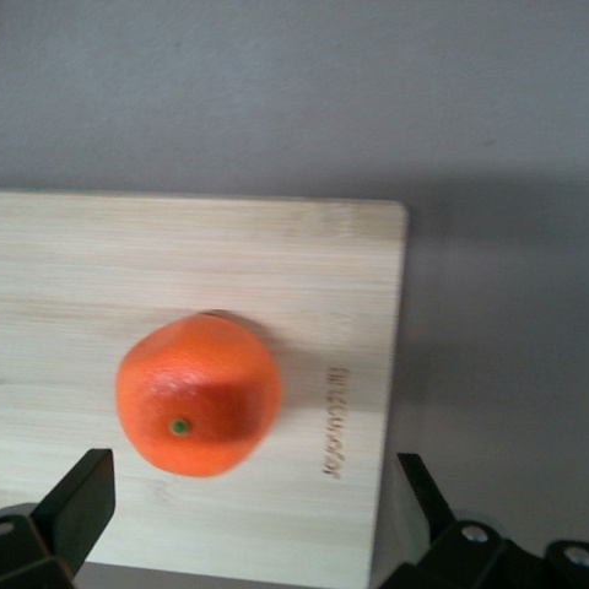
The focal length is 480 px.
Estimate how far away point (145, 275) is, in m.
0.243
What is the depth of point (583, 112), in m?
0.212
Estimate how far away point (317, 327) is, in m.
0.242
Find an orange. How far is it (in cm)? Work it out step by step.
Position in the image: (198, 393)
Edges: (125, 433), (273, 359)
Span in pixels = sqrt((273 - 125)**2 + (433 - 359)**2) = 165 px
True span ~ 7.5 cm
Distance from the camera = focal length * true span / span in pixels = 480 * 7.5 / 165 = 21.8 cm
